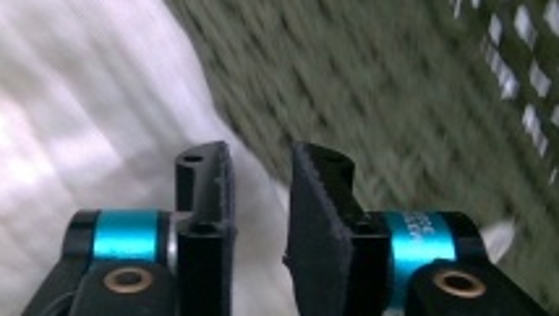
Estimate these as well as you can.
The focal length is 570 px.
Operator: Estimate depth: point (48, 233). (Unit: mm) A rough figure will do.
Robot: 127 mm.
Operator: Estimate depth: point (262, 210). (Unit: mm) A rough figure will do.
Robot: 143 mm.
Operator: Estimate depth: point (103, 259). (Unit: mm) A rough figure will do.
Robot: 79 mm.
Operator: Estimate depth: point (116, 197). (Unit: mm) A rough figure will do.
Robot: 132 mm.
